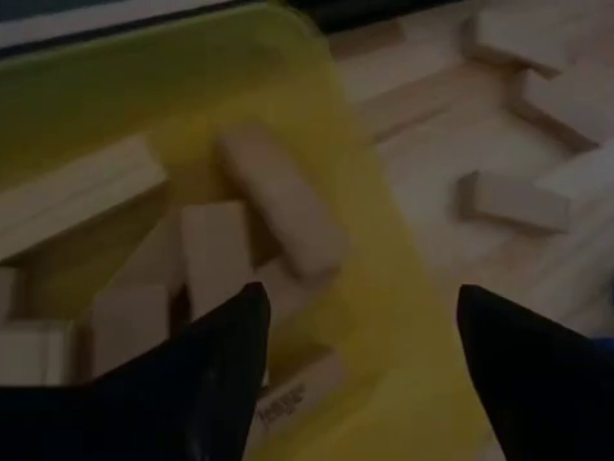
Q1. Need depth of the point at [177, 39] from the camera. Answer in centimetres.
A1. 15.0 centimetres

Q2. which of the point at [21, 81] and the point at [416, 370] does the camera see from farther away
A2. the point at [416, 370]

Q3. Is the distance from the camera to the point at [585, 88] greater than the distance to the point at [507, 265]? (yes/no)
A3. yes

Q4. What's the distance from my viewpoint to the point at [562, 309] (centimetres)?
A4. 26.3 centimetres

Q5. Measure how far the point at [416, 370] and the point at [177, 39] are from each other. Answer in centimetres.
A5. 19.4 centimetres

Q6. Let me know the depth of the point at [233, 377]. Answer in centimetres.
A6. 7.6 centimetres

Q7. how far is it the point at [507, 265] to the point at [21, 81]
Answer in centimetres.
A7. 25.6 centimetres

